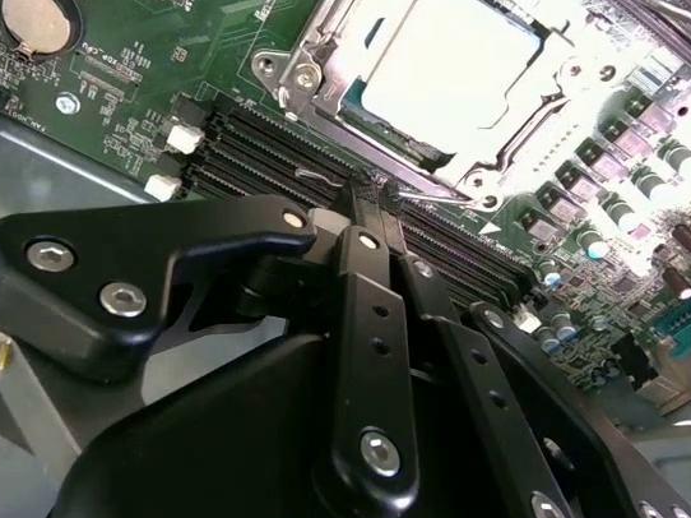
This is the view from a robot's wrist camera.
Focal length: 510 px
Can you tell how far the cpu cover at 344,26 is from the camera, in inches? 5.8 in from the camera.
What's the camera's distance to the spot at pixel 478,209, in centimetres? Estimated at 19.0 cm.
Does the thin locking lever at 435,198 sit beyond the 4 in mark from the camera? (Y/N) Y
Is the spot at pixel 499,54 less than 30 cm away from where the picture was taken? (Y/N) Y
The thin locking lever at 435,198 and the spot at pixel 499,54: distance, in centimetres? Around 5.5 cm, point to point.
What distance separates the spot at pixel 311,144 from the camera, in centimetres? Around 17.5 cm.
